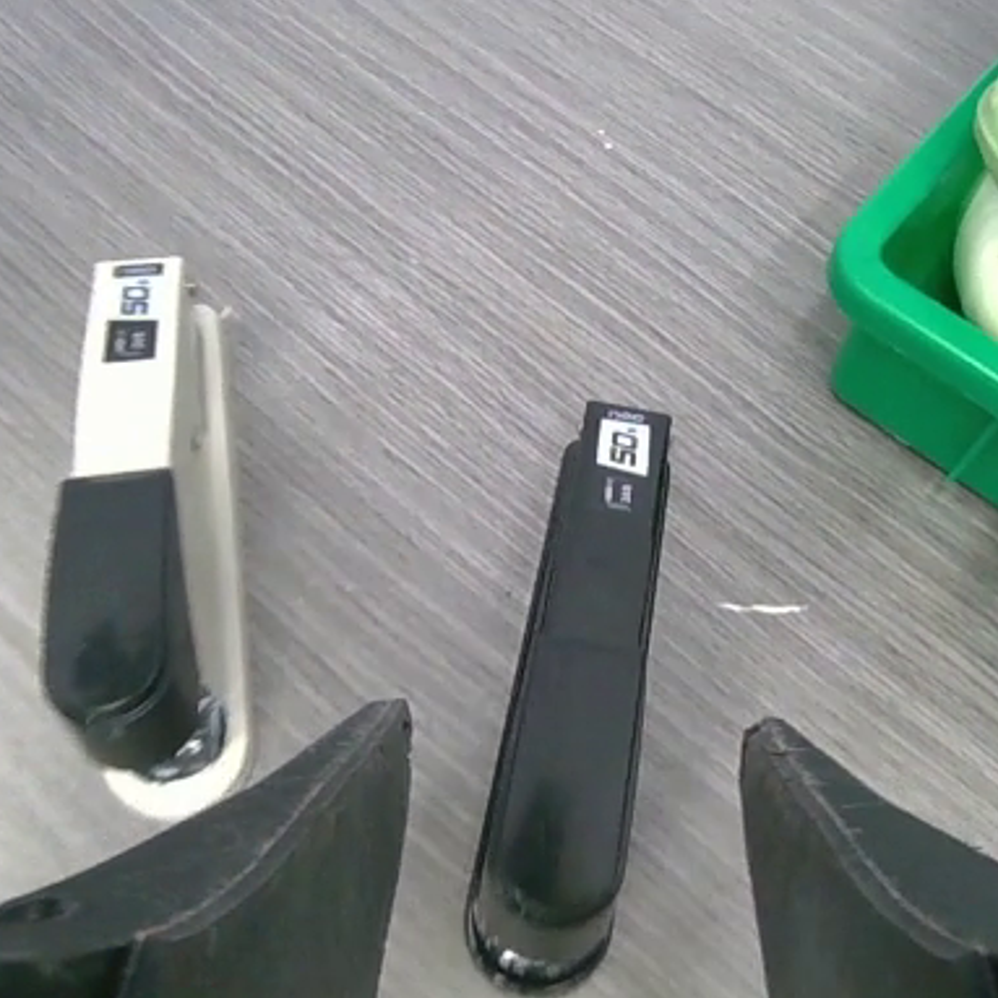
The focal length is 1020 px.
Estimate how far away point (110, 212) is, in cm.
32.4
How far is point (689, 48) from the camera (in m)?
0.372
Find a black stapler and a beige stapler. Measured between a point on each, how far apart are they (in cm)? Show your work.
Black stapler: at (574, 691), depth ~ 21.4 cm
Beige stapler: at (139, 525), depth ~ 22.8 cm
Gap in the image plane ~ 10.4 cm
Depth gap = 22.8 - 21.4 = 1.4 cm
Total distance = sqrt(gap in the image plane**2 + depth gap**2) = sqrt(10.4**2 + 1.4**2) = 10.5 cm
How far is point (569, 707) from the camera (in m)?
0.212
